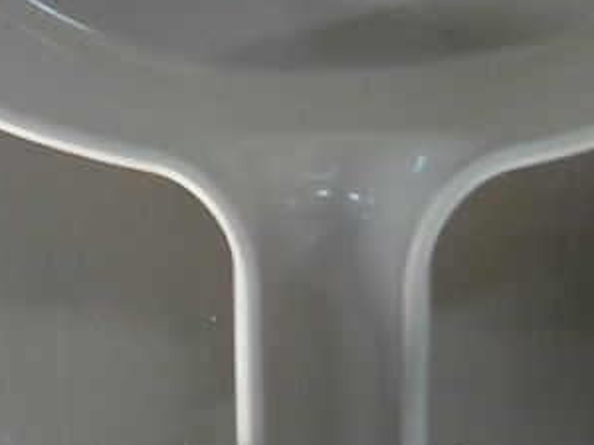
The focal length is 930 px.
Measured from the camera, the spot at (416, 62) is twenty centimetres away.
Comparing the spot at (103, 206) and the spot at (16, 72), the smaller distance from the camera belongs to the spot at (16, 72).
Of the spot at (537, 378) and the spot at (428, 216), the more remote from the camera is the spot at (537, 378).
